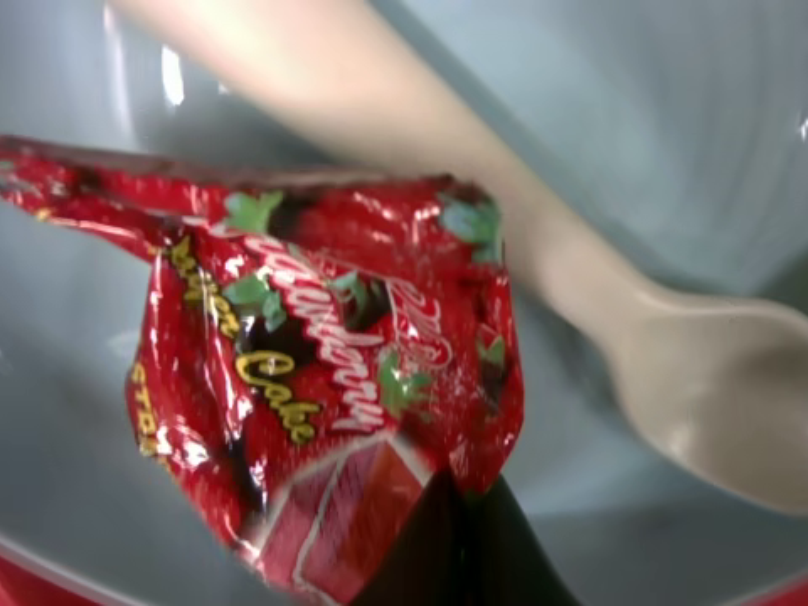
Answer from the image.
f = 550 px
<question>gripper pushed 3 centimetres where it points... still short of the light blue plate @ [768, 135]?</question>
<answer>No.</answer>
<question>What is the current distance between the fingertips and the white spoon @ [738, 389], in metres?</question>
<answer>0.050</answer>
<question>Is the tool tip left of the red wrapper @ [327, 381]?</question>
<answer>No.</answer>
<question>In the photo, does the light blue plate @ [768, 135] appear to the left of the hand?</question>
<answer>No.</answer>
